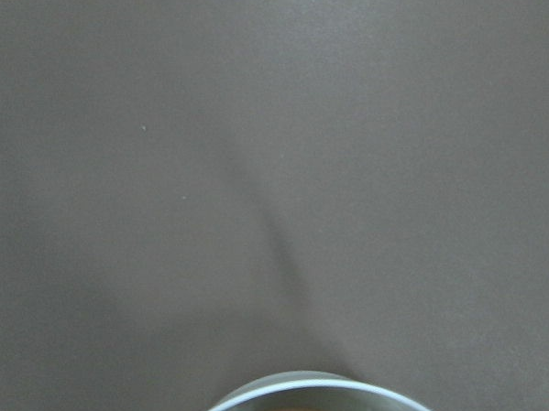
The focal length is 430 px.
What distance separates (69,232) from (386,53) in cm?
14.8

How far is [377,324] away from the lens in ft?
0.56

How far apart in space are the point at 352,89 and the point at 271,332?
0.10m

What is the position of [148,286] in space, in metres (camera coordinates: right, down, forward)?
(-0.050, 0.032, 0.168)

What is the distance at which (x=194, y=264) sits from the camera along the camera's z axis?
16.9 cm

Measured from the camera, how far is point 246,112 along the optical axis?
0.17 m

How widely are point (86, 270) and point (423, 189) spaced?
139 millimetres

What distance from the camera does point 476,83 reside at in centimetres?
17.9

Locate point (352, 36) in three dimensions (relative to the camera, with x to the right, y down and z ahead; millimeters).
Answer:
(32, -71, 178)

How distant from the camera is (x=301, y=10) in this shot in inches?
7.02

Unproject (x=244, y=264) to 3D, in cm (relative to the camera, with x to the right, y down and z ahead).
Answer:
(-1.2, 2.4, 17.0)

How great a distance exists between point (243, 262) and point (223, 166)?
0.130ft

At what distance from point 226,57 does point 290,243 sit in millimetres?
81

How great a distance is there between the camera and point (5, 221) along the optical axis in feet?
0.55

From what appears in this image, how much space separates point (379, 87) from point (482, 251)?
8.0 centimetres

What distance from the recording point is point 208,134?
0.17 m

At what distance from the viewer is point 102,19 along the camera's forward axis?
175 millimetres

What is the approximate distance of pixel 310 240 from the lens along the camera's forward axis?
0.17 m
